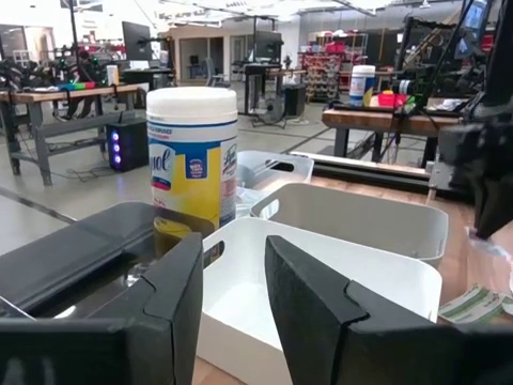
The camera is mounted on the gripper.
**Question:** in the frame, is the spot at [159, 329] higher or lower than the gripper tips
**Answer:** The spot at [159, 329] is lower in the frame.

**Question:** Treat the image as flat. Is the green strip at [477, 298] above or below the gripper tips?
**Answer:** The green strip at [477, 298] appears below the gripper tips in the image.

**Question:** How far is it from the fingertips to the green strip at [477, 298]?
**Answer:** I'd put it at 39.2 cm.

